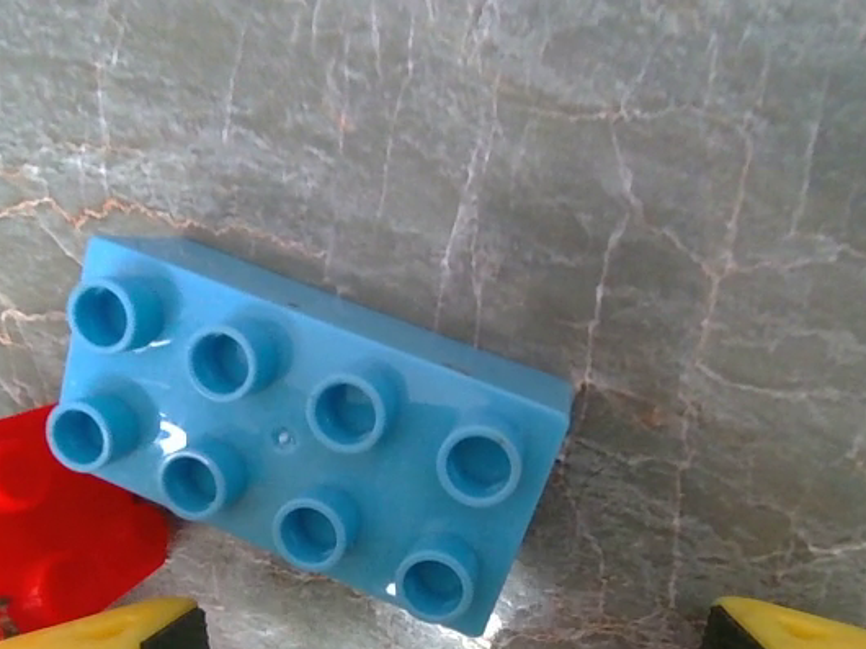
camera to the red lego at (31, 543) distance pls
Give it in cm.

8.3 cm

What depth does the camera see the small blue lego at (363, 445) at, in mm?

74 mm

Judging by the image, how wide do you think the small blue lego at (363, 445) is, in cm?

3.4 cm

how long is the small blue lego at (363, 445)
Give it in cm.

6.3 cm

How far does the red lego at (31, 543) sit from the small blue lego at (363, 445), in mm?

48 mm

